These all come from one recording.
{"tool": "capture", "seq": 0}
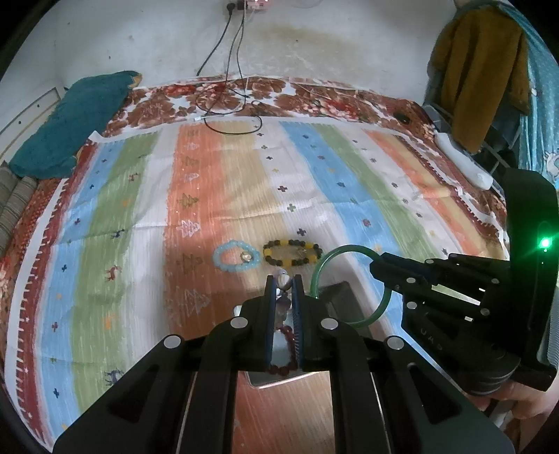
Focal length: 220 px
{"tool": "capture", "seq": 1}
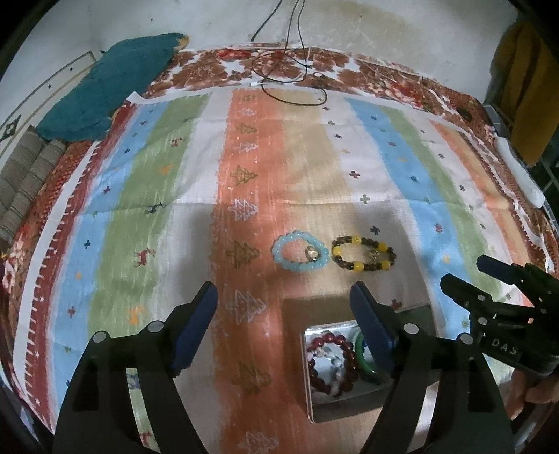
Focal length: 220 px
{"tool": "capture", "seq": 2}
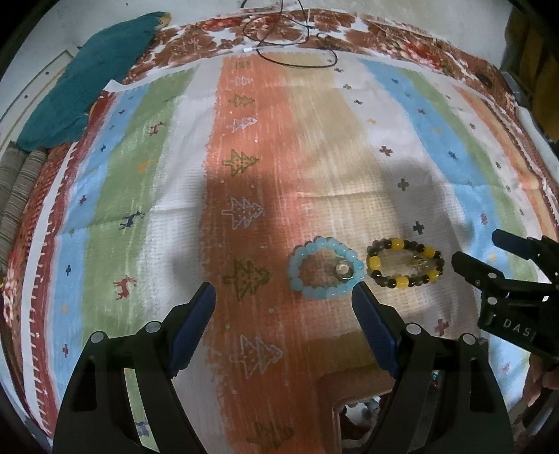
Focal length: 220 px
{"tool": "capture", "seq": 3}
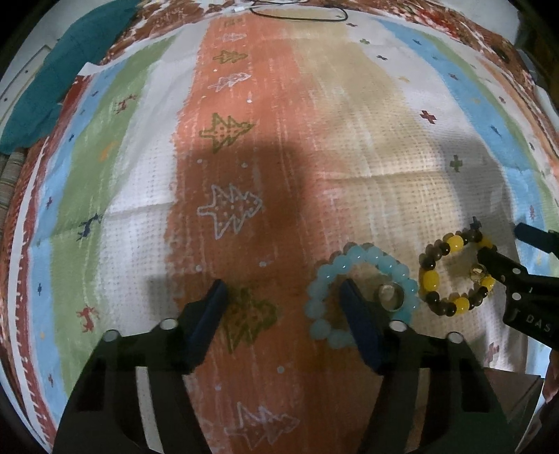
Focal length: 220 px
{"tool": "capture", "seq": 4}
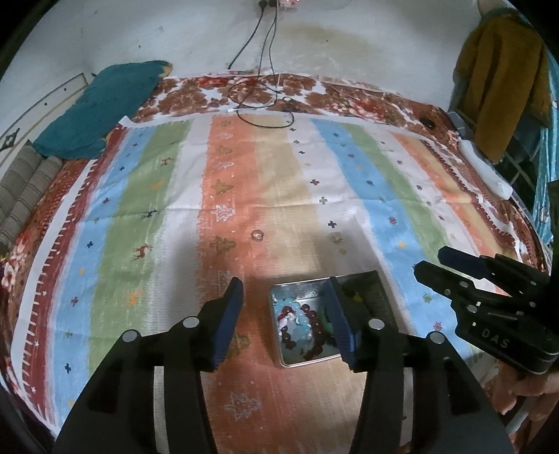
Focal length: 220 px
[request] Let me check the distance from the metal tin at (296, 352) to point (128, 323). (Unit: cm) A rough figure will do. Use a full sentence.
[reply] The actual distance between the metal tin at (296, 352) and point (128, 323) is close to 23 centimetres.
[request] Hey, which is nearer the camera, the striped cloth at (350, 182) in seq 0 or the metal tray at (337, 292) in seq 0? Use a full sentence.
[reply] Checking the striped cloth at (350, 182) in seq 0 against the metal tray at (337, 292) in seq 0, the one with less depth is the metal tray.
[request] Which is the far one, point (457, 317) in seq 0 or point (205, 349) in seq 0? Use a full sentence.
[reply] Checking point (457, 317) in seq 0 against point (205, 349) in seq 0, the farther from the camera turns out to be point (457, 317) in seq 0.
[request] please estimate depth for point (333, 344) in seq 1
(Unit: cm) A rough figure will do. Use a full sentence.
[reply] The picture puts point (333, 344) in seq 1 at a depth of 21 centimetres.
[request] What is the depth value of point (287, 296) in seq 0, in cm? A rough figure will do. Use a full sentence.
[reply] The distance from the camera to point (287, 296) in seq 0 is 13 centimetres.
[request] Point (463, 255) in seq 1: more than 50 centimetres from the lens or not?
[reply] no
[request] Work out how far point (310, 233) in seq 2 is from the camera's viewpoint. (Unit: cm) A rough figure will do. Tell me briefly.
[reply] The depth of point (310, 233) in seq 2 is 20 centimetres.
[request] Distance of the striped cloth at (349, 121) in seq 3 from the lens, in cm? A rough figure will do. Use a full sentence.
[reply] Measured from the camera, the striped cloth at (349, 121) in seq 3 is 15 centimetres away.
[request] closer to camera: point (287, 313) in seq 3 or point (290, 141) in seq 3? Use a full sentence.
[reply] Between point (287, 313) in seq 3 and point (290, 141) in seq 3, the one more in the foreground is point (287, 313) in seq 3.
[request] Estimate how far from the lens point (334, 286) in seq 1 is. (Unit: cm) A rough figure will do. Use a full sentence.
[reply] Point (334, 286) in seq 1 lies at roughly 25 centimetres from the camera.
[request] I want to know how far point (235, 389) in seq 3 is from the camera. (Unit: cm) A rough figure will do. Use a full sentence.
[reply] In camera coordinates, point (235, 389) in seq 3 has a depth of 9 centimetres.
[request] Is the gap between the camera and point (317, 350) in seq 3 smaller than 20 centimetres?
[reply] yes
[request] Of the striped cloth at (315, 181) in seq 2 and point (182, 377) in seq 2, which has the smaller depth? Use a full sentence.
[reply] Between point (182, 377) in seq 2 and the striped cloth at (315, 181) in seq 2, the nearer to the camera turns out to be point (182, 377) in seq 2.
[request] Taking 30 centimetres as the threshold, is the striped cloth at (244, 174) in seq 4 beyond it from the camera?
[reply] yes
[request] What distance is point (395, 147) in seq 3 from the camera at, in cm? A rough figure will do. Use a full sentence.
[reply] The distance between the lens and point (395, 147) in seq 3 is 14 centimetres.
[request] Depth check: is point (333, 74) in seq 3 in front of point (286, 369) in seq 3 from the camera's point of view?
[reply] no
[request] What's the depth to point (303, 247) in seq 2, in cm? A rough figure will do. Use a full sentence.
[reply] In camera coordinates, point (303, 247) in seq 2 has a depth of 20 centimetres.
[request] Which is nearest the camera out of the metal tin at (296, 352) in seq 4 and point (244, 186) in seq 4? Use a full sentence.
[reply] Depth-wise, of the metal tin at (296, 352) in seq 4 and point (244, 186) in seq 4, the nearer is the metal tin at (296, 352) in seq 4.
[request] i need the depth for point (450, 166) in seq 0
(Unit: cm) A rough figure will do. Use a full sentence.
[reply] The estimated depth of point (450, 166) in seq 0 from the camera is 75 centimetres.
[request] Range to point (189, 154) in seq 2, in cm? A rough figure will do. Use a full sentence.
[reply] The distance between the lens and point (189, 154) in seq 2 is 24 centimetres.
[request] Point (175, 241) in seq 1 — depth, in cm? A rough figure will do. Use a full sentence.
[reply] Measured from the camera, point (175, 241) in seq 1 is 26 centimetres away.
